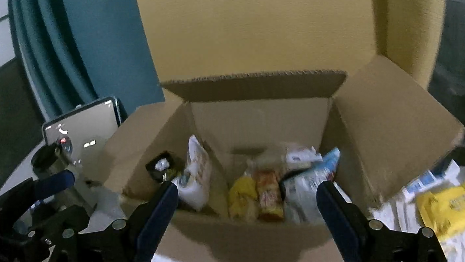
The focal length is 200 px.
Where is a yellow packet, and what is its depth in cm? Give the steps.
Pixel: (242, 198)
Endpoints: (227, 198), (257, 198)
Size in pixels = 257 - 227 = 30 px
Actual size ~ 4.2 cm
Depth = focal length * actual size / size in pixels = 200 * 4.2 / 30 = 28.0 cm
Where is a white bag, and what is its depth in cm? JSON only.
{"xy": [197, 178], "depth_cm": 24.0}
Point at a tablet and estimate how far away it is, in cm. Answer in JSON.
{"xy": [83, 136], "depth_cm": 35.3}
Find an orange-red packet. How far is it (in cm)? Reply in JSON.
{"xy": [270, 192], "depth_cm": 27.6}
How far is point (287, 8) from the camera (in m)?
0.241
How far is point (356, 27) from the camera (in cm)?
23.8
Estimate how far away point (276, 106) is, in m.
0.351
